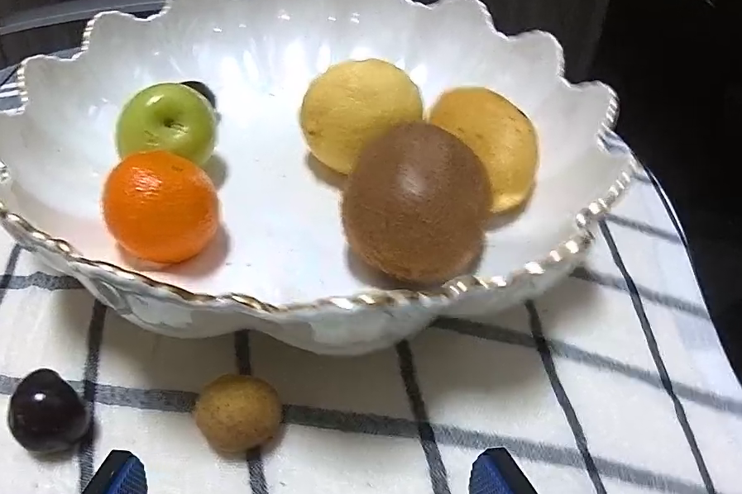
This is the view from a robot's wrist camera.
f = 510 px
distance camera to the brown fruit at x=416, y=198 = 16.9 centimeters
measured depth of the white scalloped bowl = 20.5 centimeters
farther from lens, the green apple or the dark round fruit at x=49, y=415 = The green apple
